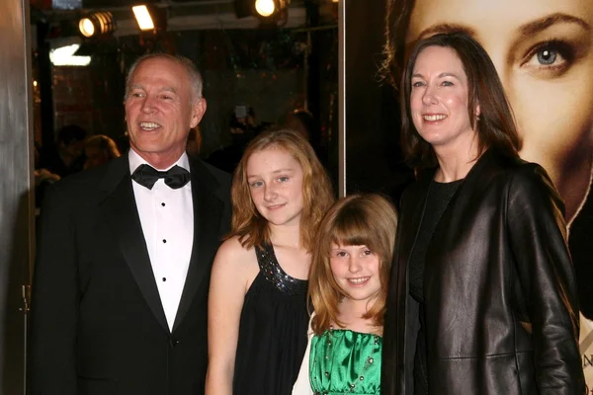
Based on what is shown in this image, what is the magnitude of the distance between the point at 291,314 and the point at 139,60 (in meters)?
1.08

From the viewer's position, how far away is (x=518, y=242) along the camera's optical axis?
2.08m

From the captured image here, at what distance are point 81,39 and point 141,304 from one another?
2096 mm

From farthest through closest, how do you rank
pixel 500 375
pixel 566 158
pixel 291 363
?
pixel 566 158, pixel 291 363, pixel 500 375

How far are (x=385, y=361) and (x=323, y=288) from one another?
0.36 m

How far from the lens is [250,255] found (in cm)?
280

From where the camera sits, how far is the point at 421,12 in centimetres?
383

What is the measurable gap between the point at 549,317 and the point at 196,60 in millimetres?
2703

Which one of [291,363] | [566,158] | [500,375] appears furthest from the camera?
[566,158]

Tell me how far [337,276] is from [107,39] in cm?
226

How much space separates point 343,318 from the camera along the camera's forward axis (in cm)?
274

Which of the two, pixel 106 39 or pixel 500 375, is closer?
pixel 500 375

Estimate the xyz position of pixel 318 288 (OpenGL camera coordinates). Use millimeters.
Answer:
(72, -296, -2719)

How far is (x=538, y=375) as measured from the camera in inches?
81.2

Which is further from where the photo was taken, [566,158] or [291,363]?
[566,158]

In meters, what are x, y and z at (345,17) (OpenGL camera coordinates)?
(0.23, 0.85, -3.98)

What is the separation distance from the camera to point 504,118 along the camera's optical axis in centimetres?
221

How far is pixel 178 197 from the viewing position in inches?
115

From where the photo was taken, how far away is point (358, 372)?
2.64 meters

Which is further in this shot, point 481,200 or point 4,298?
point 4,298

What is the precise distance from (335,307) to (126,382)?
2.42ft

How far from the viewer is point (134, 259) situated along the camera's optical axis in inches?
109

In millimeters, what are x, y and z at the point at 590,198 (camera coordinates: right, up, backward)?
(1309, -7, -3740)
